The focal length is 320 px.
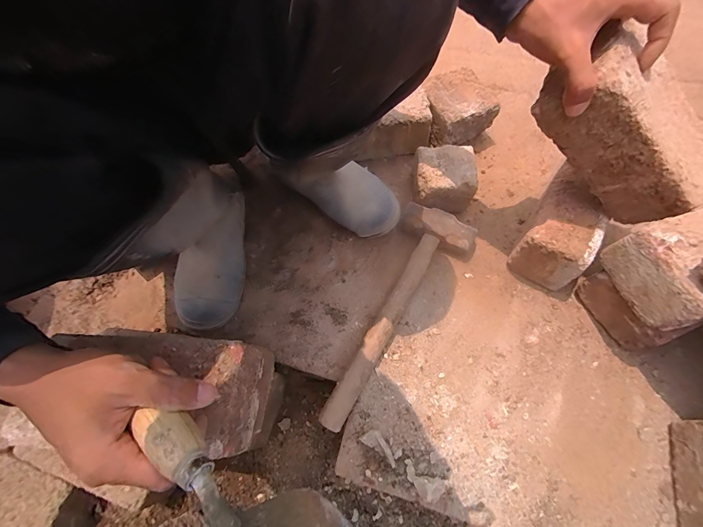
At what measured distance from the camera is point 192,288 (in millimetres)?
467

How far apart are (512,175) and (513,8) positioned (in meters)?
0.34

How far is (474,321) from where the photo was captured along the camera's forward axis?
1.535ft

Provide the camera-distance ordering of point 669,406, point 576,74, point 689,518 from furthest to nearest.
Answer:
point 669,406, point 689,518, point 576,74

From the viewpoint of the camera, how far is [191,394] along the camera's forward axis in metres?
0.23

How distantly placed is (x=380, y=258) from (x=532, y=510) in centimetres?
36.6

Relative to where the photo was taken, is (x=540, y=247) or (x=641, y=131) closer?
(x=641, y=131)

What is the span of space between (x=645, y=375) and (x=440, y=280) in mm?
290

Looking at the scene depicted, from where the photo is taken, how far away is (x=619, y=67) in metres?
0.28

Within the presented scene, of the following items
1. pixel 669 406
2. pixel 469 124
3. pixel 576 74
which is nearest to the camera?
pixel 576 74

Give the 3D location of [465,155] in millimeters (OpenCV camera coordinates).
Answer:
(176, -166, 490)

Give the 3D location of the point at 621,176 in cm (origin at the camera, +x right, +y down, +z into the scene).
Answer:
(29.7, -9.5, 34.9)

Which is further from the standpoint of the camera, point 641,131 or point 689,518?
point 689,518

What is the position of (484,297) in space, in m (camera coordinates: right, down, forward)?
(0.201, 0.052, 0.483)

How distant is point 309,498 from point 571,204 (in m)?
0.45

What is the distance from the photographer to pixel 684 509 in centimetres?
34.9

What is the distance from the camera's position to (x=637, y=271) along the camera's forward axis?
35.5cm

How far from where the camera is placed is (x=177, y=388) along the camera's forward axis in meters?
0.22

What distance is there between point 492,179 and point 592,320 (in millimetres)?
276

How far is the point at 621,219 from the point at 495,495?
0.37m

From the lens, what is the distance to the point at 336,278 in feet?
1.67

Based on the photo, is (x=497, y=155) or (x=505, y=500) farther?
(x=497, y=155)

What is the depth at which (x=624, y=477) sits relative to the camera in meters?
0.38
